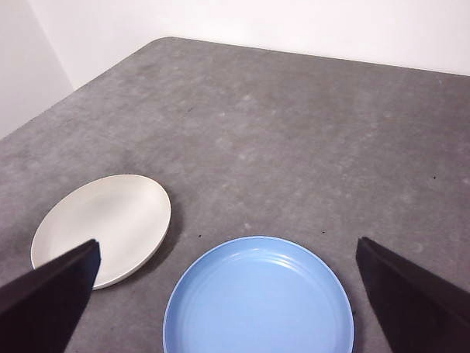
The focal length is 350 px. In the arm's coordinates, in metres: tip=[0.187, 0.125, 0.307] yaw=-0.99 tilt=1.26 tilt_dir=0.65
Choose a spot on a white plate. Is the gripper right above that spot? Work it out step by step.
White plate: pixel (106, 225)
Going straight down, the gripper lands: below the picture
Error right in the picture ≈ -0.237 m
Error up in the picture ≈ 0.269 m
Picture right, in the arm's axes = (cos(yaw), sin(yaw)) = (cos(-0.99), sin(-0.99)) = (0.549, -0.836)
Picture up, in the arm's axes = (-sin(yaw), cos(yaw)) = (0.836, 0.549)
Move = error right · picture right + error up · picture up = -0.237 · (0.549, -0.836) + 0.269 · (0.836, 0.549) = (0.095, 0.346) m
New position = tip + move = (0.187, 0.125) + (0.095, 0.346) = (0.282, 0.471) m
Distance to move = √(0.095² + 0.346²) = 0.359 m
Lined up (within 0.02 m)? 0.359 ≥ 0.02, so no
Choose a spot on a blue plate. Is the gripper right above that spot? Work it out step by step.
Blue plate: pixel (260, 299)
Going straight down, the gripper lands: below the picture
Error right in the picture ≈ -0.020 m
Error up in the picture ≈ 0.137 m
Picture right, in the arm's axes = (cos(yaw), sin(yaw)) = (cos(-0.99), sin(-0.99)) = (0.549, -0.836)
Picture up, in the arm's axes = (-sin(yaw), cos(yaw)) = (0.836, 0.549)
Move = error right · picture right + error up · picture up = -0.020 · (0.549, -0.836) + 0.137 · (0.836, 0.549) = (0.104, 0.092) m
New position = tip + move = (0.187, 0.125) + (0.104, 0.092) = (0.291, 0.217) m
Distance to move = √(0.104² + 0.092²) = 0.139 m
Lined up (within 0.02 m)? 0.139 ≥ 0.02, so no
